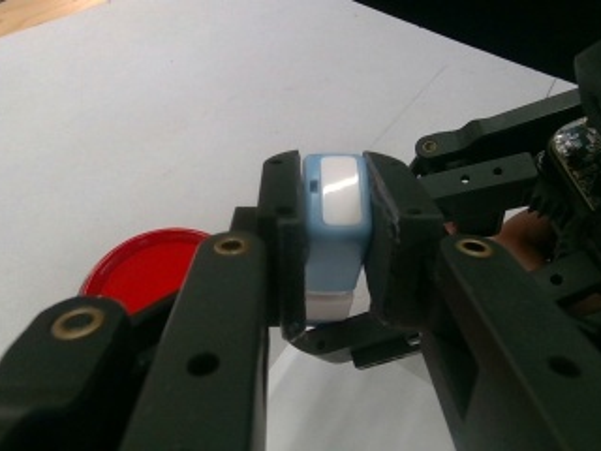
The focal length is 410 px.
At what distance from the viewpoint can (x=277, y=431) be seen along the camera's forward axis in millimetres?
167

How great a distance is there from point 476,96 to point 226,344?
366 mm

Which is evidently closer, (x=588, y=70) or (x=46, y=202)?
(x=588, y=70)

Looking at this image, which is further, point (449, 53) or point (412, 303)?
point (449, 53)

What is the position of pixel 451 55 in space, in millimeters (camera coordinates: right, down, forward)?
(149, -167, 399)

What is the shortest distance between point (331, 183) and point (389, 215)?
0.069ft

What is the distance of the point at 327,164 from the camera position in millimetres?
102

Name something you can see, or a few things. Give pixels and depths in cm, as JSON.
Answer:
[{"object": "small light-blue container", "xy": [337, 226], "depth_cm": 9.4}, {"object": "red lid", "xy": [143, 269], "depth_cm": 19.3}]

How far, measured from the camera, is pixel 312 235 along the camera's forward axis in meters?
0.09

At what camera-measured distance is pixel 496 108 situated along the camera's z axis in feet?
1.14

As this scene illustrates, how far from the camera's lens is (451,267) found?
6.9 cm

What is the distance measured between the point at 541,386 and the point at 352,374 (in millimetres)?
148

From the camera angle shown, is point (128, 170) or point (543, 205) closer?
point (543, 205)

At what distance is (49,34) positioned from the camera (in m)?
0.33

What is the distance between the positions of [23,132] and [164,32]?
159mm

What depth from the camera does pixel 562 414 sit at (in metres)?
0.04

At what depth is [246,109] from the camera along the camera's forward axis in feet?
0.99

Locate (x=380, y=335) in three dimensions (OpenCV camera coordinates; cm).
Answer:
(2.4, 3.3, 12.4)
